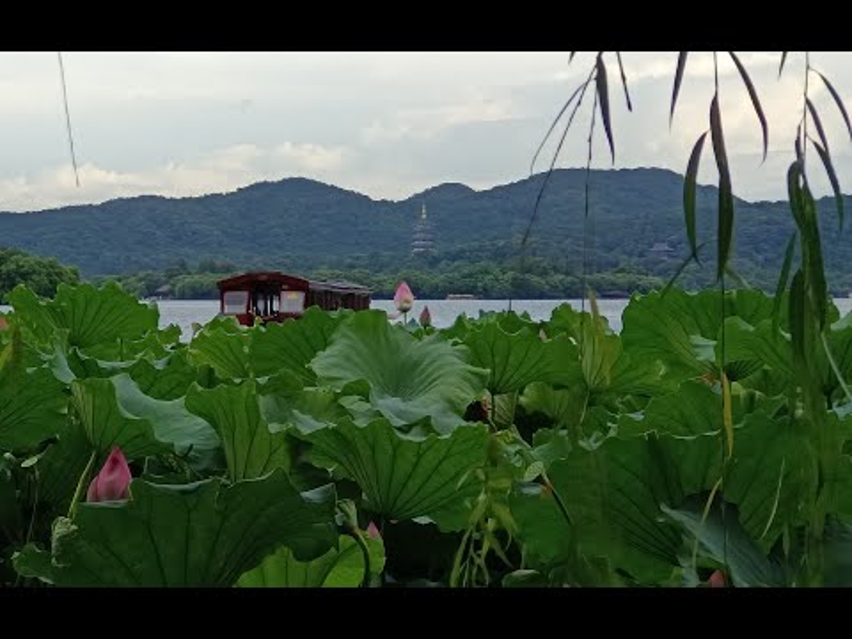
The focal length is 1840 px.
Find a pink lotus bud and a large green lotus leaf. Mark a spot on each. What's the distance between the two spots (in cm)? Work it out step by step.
Pink lotus bud: pixel (110, 480), depth ~ 305.1 cm
Large green lotus leaf: pixel (189, 535), depth ~ 291.2 cm
Gap across the image ~ 16.6 cm
Depth gap = 305.1 - 291.2 = 13.9 cm
Total distance = sqrt(gap across the image**2 + depth gap**2) = sqrt(16.6**2 + 13.9**2) = 21.7 cm
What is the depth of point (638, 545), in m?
3.061
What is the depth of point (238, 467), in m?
3.315
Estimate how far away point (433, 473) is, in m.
3.244
